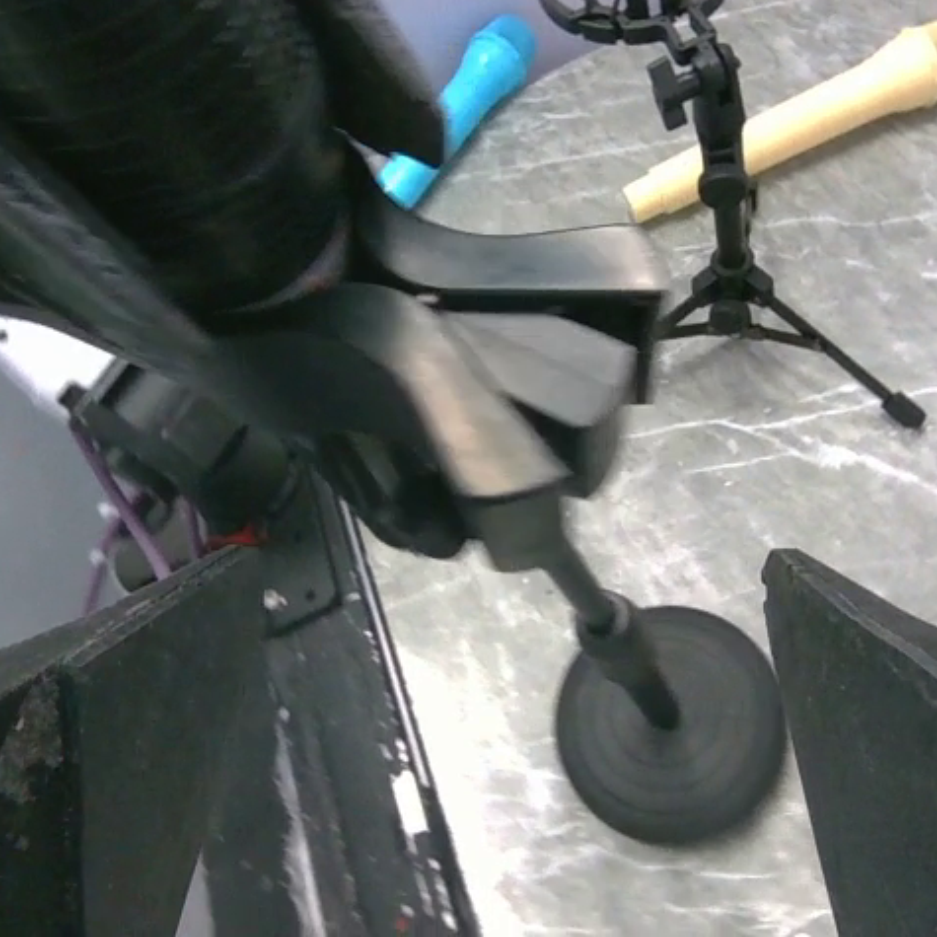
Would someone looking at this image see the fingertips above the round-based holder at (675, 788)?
Yes.
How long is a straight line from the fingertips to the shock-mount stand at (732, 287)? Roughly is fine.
Close to 34 centimetres.
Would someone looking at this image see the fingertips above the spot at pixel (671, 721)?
Yes.
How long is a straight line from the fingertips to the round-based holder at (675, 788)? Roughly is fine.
Close to 28 centimetres.
